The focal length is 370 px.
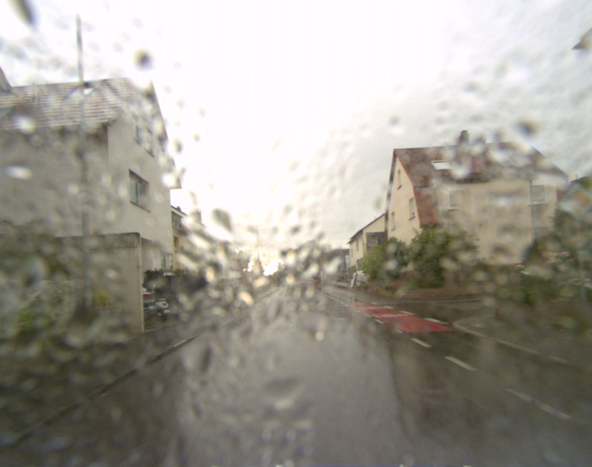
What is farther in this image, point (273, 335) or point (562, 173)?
point (562, 173)

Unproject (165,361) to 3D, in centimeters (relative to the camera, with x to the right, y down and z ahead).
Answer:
(-278, 272, 737)

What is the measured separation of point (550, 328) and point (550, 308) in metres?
0.47

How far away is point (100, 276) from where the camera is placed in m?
9.96

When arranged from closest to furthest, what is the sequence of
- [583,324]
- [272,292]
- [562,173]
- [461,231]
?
[583,324] → [461,231] → [562,173] → [272,292]

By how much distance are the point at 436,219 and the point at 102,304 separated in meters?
20.5

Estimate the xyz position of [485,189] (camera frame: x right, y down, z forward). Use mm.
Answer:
(11834, -2614, 24221)

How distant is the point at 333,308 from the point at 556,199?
42552 mm

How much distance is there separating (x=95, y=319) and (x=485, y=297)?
18.6 metres

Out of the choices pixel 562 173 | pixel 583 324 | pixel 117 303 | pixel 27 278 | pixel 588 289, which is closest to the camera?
pixel 27 278

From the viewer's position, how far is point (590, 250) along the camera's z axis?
1027cm

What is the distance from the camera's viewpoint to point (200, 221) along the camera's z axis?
41.8 m

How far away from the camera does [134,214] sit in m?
14.7

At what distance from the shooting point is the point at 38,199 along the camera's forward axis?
1286 cm

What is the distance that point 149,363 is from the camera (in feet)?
22.7

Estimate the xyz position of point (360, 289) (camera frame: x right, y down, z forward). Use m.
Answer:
(6.34, 5.75, 36.34)

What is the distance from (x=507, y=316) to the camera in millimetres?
10399

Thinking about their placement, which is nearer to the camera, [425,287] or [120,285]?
[120,285]

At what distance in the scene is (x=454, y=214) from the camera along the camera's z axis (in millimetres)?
24002

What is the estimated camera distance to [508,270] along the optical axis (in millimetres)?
21067

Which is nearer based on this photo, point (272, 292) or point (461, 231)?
point (461, 231)

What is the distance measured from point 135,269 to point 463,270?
17.2 meters

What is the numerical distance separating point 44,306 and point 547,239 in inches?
490
